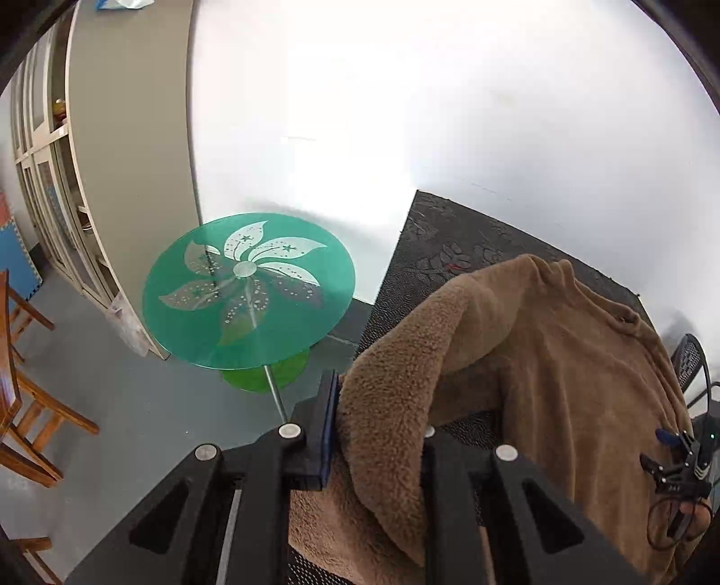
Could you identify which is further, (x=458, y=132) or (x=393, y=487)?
(x=458, y=132)

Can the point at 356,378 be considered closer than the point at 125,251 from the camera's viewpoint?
Yes

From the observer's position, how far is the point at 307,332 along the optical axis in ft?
1.55

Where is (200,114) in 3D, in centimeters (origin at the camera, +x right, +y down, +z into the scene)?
(-50.4, -63.3, 65.1)

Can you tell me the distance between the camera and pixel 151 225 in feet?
2.33

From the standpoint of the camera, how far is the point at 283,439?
0.07 meters

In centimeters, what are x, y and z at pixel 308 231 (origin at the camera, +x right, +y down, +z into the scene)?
(-11.6, -19.4, 69.6)

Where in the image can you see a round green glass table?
[248, 284]

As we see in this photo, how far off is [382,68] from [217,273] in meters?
0.60

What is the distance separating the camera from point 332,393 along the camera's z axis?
101 millimetres

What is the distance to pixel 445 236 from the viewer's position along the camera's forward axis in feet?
1.42

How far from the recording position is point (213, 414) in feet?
2.95

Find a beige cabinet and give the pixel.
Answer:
(113, 158)

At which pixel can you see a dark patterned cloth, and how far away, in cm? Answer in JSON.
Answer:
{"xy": [450, 243], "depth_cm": 41.4}

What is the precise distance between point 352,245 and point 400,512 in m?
0.81

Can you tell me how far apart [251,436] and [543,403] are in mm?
942

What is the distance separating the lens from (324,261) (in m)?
0.62

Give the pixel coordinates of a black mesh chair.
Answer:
(691, 360)

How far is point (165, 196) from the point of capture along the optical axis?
71.7 centimetres

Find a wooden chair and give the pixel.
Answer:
(27,392)

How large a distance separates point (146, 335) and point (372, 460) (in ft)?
3.85

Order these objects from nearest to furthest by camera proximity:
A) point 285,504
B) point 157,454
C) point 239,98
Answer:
point 285,504 < point 239,98 < point 157,454
